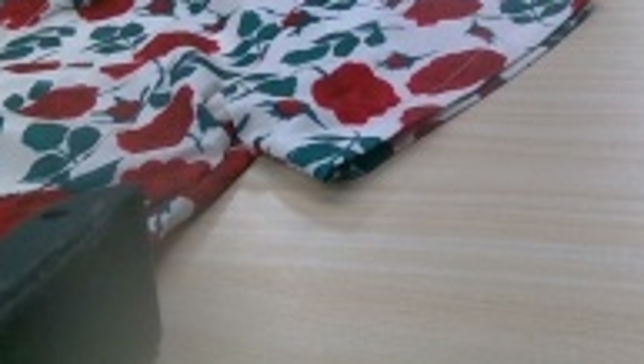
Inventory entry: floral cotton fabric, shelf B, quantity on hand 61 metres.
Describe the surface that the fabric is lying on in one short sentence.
The fabric is lying on a pale surface with a light wood grain.

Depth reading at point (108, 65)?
12.9 inches

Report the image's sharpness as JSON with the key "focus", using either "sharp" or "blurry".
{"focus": "blurry"}

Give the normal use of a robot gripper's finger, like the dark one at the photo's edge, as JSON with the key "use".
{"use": "gripping and holding objects"}

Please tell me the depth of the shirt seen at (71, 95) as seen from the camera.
12.1 inches

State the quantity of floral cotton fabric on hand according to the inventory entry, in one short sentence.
The quantity on hand is 61 metres.

